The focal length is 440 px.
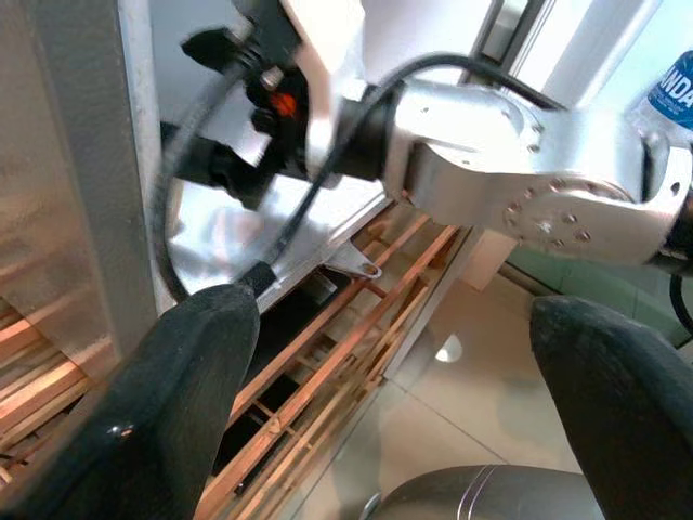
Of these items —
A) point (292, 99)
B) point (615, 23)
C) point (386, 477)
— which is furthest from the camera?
point (386, 477)

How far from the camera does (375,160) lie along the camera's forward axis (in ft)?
0.669

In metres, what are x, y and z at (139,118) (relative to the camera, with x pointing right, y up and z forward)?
(-0.061, 0.042, 0.126)

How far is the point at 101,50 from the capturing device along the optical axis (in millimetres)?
106

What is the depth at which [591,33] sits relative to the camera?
0.354 meters

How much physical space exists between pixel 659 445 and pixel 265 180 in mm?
196

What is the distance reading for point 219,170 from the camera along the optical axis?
208 mm

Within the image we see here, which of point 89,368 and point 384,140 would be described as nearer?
point 384,140

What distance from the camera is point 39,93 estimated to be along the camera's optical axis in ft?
0.377

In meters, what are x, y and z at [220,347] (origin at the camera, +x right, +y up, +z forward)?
(-0.023, -0.015, 0.078)

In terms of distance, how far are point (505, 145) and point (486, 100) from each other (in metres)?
0.024

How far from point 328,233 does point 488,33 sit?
0.239 meters

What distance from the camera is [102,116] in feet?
0.393

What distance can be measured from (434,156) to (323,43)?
63mm

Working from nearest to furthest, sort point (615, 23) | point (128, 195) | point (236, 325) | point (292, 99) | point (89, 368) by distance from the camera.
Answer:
point (236, 325)
point (128, 195)
point (292, 99)
point (89, 368)
point (615, 23)

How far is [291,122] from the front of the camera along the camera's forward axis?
0.198 meters

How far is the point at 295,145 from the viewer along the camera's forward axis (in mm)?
205

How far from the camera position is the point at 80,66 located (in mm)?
108

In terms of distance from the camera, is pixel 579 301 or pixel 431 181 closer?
pixel 579 301

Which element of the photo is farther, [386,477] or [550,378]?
[386,477]

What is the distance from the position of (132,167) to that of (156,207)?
19mm

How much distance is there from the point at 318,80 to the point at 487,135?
0.073 m

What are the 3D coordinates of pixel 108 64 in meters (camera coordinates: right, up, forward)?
(-0.060, 0.050, 0.110)
